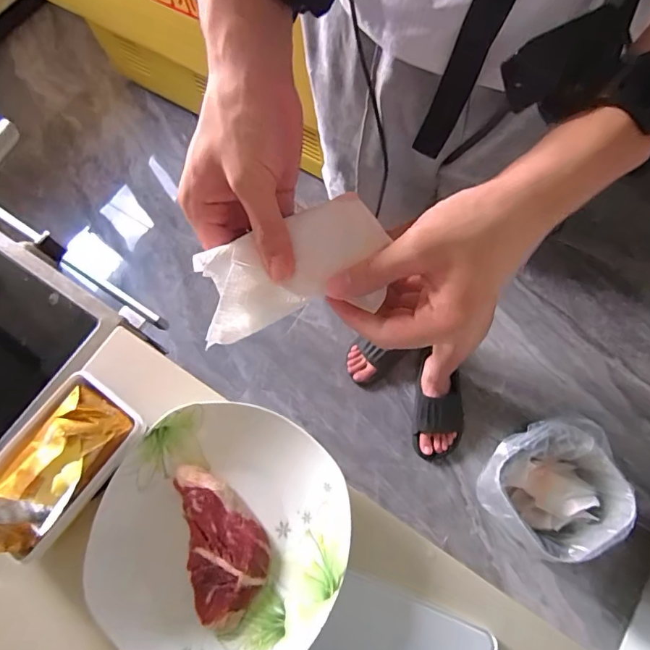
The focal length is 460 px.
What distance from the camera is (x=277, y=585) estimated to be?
0.351 metres

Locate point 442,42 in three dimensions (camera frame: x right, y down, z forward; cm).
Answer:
(10.5, -25.2, 41.8)

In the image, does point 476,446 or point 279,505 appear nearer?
point 279,505

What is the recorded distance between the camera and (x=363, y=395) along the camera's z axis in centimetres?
125.2

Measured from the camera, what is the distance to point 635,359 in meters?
1.243

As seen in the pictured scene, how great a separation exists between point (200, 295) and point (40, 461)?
3.440 ft

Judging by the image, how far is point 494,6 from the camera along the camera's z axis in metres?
0.368

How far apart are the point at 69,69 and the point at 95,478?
2.017m

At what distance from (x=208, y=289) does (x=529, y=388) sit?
95.2 cm

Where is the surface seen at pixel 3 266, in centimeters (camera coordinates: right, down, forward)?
(-86.5, -15.5, 127.2)

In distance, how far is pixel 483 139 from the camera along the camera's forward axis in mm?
503

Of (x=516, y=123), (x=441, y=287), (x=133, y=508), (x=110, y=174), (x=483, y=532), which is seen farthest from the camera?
(x=110, y=174)

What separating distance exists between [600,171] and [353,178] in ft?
1.451

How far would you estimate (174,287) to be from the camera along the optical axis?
142.5 centimetres

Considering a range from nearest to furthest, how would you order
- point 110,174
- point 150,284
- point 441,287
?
point 441,287
point 150,284
point 110,174

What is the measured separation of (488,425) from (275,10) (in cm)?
112.6

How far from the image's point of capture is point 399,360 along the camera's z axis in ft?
4.175

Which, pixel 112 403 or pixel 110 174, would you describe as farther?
pixel 110 174

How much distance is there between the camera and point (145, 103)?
177.7 centimetres

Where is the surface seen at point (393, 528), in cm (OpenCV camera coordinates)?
(5.5, 16.4, 37.1)

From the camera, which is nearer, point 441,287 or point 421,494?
point 441,287

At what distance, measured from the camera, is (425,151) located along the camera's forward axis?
54.7 cm

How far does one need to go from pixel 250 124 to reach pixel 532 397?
1.171 metres
